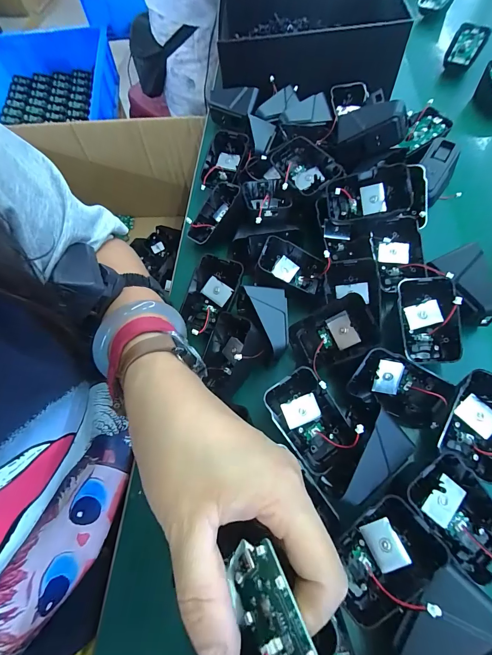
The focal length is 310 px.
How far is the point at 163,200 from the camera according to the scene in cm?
76.2

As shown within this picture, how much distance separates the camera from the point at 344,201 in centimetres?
29.6

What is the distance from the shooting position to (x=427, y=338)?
25.8cm

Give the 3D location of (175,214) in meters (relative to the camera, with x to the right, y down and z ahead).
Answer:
(-0.183, -0.292, 0.796)

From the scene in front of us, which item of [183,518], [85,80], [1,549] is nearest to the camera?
[183,518]

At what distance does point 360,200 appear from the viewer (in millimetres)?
291

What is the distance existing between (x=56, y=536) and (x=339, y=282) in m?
0.284

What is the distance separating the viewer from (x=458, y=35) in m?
0.454

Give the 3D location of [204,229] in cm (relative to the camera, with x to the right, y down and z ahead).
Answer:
(-4.5, -10.7, 33.6)

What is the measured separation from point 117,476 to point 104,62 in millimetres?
1277

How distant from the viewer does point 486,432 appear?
220 mm

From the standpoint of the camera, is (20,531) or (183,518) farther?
(20,531)

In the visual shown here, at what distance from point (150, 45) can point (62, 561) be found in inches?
38.70

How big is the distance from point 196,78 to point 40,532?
35.36 inches

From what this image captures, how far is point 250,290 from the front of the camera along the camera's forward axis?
26.3cm

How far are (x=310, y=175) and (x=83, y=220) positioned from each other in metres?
0.215

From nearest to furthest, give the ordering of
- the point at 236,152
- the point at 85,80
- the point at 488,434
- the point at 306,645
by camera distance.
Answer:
the point at 306,645 → the point at 488,434 → the point at 236,152 → the point at 85,80

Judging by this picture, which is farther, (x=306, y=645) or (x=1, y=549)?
(x=1, y=549)

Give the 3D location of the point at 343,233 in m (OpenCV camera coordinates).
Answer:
(0.098, -0.095, 0.311)

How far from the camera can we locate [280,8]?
450mm

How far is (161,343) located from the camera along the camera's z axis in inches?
7.13

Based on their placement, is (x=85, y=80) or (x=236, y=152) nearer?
(x=236, y=152)

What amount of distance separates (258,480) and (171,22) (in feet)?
2.944
